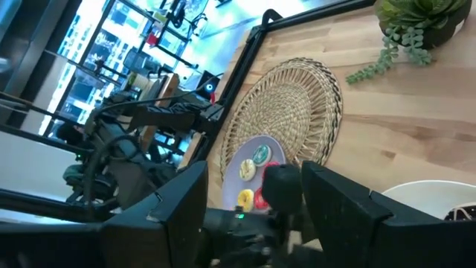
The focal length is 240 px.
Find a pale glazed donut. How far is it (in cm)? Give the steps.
Location: (247, 167)
Opposite edges: (248, 159), (248, 180)
Span in the image = 180 - 159 = 21 px
True span ≈ 4.7 cm
Distance from the camera = focal length × true span / span in the image = 240 × 4.7 / 21 = 53.7 cm
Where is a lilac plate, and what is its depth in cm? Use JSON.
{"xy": [235, 184], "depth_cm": 57.6}
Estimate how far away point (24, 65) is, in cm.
343.1
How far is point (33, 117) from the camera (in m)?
3.518
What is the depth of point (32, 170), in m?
3.045
